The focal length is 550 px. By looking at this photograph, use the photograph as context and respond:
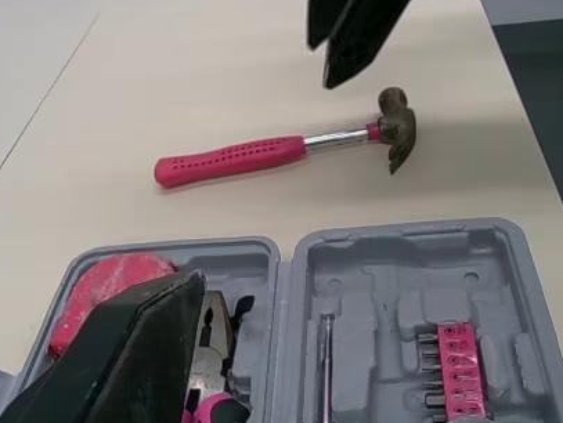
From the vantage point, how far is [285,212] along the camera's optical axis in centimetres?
34.0

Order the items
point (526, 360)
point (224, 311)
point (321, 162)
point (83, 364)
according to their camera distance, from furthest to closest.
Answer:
point (321, 162) > point (224, 311) > point (526, 360) > point (83, 364)

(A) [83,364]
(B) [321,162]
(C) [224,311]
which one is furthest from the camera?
(B) [321,162]

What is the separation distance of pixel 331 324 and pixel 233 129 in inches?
7.90

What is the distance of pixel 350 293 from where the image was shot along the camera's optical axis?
0.899 feet

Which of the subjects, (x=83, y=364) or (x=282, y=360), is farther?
(x=282, y=360)

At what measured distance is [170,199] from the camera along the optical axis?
14.70 inches

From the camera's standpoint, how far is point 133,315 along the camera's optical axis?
0.08 metres

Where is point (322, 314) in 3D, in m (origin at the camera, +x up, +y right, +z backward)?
(-0.051, 0.021, -0.268)

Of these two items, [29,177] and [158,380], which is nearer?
[158,380]

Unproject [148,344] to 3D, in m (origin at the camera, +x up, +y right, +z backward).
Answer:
(-0.018, -0.018, -0.076)

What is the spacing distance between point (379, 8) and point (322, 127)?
12.3cm

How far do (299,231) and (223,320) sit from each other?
80 mm

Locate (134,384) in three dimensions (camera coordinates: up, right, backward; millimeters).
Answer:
(-22, -18, -70)

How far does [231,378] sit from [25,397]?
0.20m

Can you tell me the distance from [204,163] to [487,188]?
0.18 meters

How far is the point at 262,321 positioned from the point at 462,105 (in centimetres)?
21.6

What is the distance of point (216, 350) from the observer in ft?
0.85

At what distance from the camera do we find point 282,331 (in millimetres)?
260

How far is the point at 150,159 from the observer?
1.351 ft

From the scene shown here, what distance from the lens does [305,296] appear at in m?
0.27

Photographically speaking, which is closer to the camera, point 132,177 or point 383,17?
point 383,17

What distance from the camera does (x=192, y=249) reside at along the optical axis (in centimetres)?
31.0
